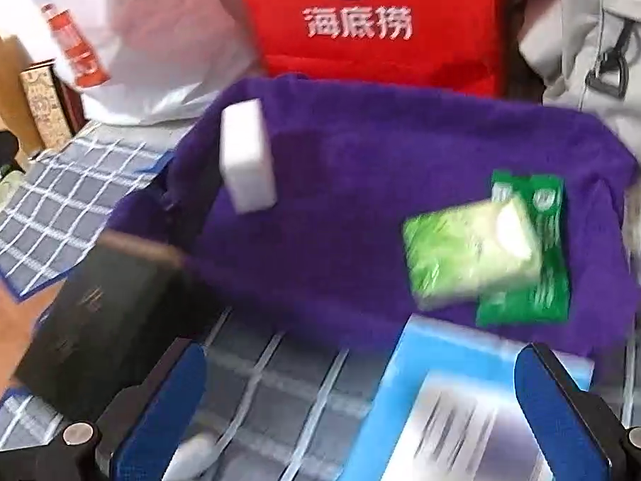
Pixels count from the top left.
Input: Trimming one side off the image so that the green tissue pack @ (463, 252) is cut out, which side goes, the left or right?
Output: Right.
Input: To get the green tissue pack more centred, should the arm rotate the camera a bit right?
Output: Yes.
